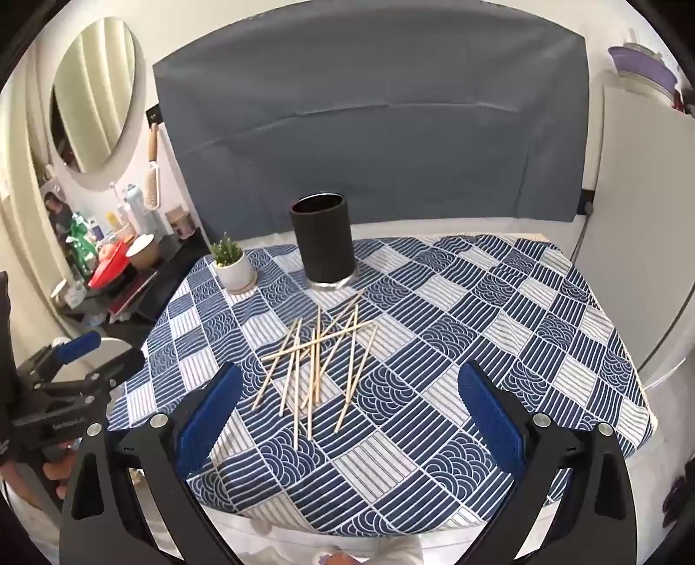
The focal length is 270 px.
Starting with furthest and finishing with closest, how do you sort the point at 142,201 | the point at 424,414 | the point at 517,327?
1. the point at 142,201
2. the point at 517,327
3. the point at 424,414

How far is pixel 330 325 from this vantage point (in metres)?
0.45

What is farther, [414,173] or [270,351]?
[414,173]

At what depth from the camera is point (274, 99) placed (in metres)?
0.49

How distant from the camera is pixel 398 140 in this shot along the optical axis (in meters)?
0.55

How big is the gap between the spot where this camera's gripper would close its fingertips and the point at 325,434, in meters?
0.24

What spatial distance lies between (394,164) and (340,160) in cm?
13.0

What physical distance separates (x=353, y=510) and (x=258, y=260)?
0.57 metres

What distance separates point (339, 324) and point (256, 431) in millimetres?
223

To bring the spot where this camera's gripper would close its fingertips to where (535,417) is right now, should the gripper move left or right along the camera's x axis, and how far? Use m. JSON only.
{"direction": "right", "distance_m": 0.061}

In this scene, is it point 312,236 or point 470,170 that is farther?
point 470,170

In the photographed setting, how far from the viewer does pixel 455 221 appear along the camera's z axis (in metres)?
0.67

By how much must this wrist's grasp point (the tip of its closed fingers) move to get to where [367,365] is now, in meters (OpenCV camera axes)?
(0.030, 0.077, 0.257)

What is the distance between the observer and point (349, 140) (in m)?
0.56

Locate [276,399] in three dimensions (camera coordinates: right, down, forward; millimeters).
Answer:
(-100, 157, 350)

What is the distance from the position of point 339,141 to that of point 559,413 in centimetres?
68.0

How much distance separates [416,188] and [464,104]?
255 millimetres

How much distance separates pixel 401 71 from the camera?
1.423 feet

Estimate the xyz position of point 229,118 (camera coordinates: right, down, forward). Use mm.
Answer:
(-290, -420, 517)

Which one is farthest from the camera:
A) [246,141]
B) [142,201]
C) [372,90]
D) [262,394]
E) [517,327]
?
[142,201]

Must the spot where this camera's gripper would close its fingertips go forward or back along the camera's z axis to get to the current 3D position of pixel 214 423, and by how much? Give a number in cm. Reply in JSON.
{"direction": "back", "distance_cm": 5.0}

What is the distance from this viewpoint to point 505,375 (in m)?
0.33

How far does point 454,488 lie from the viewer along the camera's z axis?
8.99 inches

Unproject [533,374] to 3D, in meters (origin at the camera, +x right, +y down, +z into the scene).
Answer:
(0.281, 0.129, 0.317)

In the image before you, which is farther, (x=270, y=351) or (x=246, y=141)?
(x=246, y=141)

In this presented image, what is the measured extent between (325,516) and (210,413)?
26.4 cm

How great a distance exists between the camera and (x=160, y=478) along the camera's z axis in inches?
1.62
